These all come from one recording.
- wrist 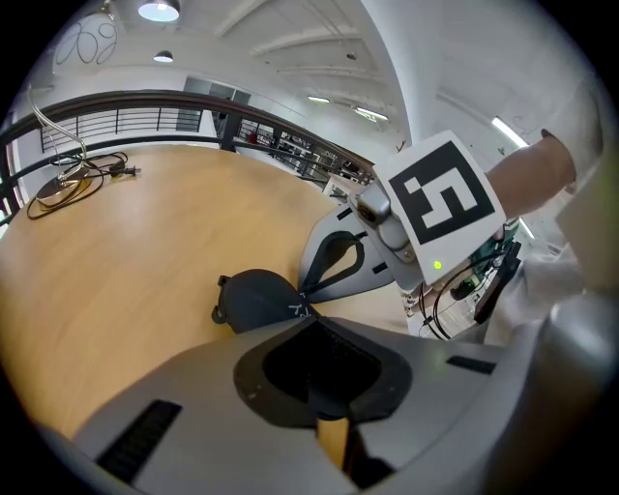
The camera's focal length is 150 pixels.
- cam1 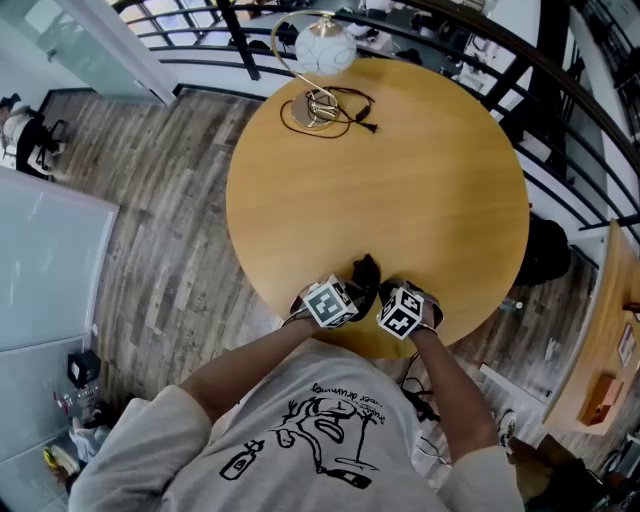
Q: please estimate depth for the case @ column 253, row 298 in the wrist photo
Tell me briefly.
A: Around 4.6 in.
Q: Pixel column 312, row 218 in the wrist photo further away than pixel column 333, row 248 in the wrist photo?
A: Yep
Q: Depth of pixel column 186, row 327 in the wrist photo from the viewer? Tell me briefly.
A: Depth: 4.1 in.
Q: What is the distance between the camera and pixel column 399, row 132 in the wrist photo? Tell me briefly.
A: About 158.0 in.
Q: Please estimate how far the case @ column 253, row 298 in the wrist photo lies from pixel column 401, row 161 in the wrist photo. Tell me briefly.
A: roughly 6.2 in
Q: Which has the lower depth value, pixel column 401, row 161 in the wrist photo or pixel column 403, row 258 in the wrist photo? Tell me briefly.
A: Pixel column 401, row 161 in the wrist photo.
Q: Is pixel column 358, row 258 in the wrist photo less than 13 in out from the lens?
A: Yep
